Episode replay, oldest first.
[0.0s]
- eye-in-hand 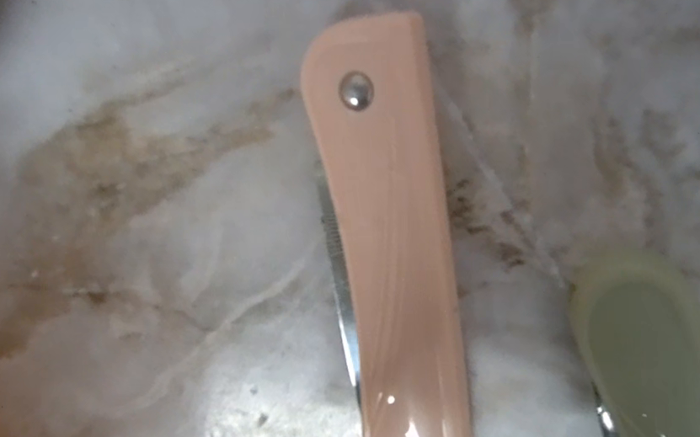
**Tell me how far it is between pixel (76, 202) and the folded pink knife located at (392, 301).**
Approx. 6.4 centimeters

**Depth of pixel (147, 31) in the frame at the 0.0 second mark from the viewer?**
Approx. 10.9 centimeters

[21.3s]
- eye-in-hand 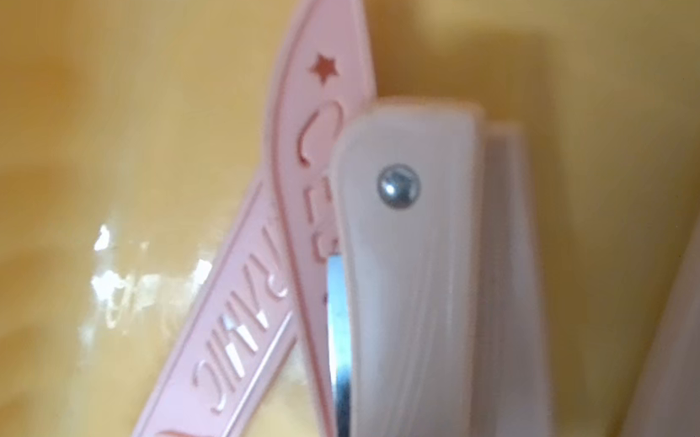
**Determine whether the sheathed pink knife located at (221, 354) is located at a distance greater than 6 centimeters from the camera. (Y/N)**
Y

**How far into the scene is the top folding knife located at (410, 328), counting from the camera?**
Approx. 7.7 centimeters

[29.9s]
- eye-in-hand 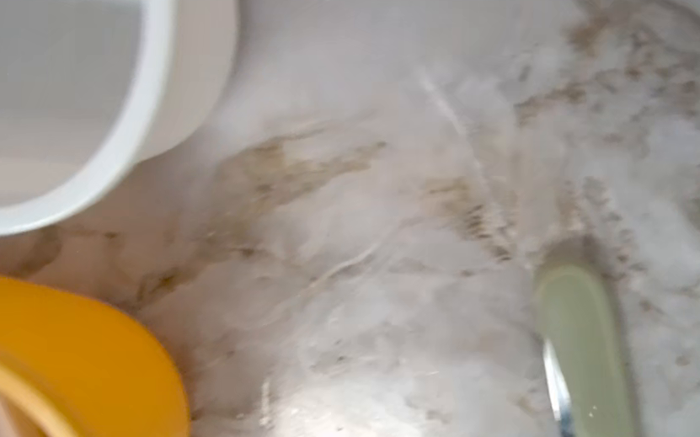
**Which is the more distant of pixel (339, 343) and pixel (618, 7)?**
Pixel (339, 343)

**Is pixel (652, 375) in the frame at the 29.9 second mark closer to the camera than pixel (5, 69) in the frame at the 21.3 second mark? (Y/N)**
N

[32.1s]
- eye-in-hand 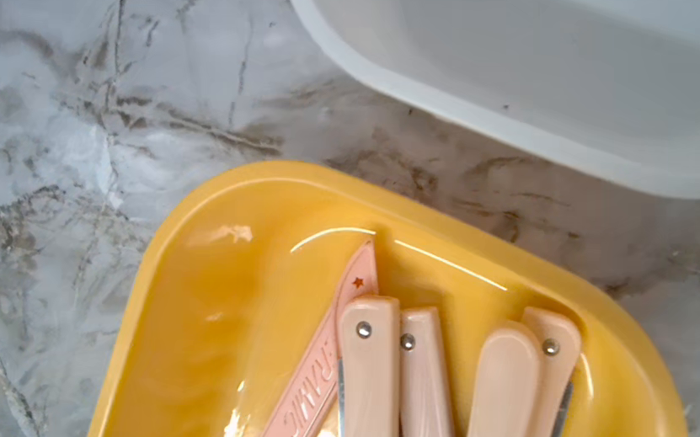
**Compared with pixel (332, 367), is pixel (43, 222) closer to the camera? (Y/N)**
N

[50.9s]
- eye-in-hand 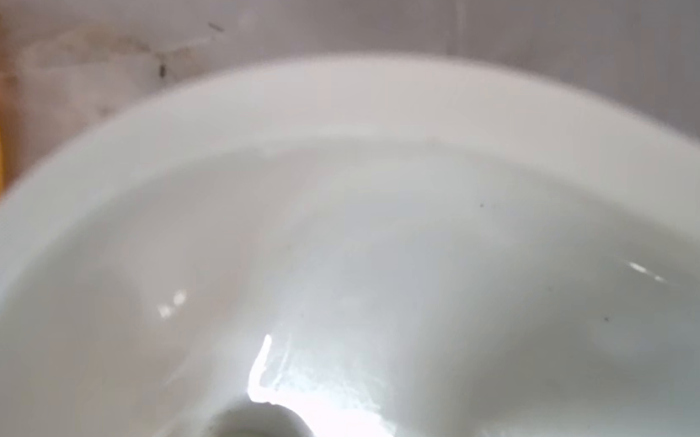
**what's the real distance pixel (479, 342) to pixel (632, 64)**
Approx. 5.4 centimeters

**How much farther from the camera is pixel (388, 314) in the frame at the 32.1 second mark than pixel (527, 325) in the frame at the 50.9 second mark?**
9.5 centimeters

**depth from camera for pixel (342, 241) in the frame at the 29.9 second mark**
Approx. 18.6 centimeters

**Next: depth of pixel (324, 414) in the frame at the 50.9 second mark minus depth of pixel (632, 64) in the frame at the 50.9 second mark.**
Approx. 2.3 centimeters

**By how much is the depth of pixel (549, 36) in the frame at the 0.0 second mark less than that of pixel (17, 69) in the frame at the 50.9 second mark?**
2.4 centimeters

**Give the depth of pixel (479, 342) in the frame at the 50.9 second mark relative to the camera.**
Approx. 10.7 centimeters

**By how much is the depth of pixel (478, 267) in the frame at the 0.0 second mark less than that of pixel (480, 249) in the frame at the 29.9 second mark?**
7.0 centimeters

